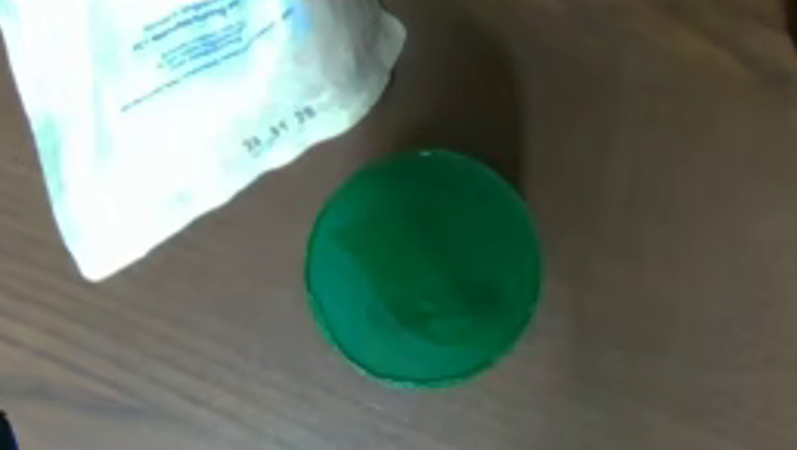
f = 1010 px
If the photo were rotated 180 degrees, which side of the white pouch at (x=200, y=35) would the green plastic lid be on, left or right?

Left.

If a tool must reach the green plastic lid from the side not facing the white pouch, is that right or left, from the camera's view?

Right.

